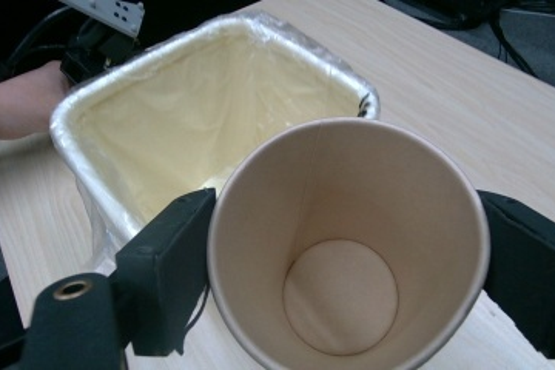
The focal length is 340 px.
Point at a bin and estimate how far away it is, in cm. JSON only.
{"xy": [199, 122], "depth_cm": 29.4}
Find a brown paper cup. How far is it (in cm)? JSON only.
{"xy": [347, 255], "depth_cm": 15.9}
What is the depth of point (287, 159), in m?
0.099
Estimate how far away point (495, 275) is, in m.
0.082
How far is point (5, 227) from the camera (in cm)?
32.9
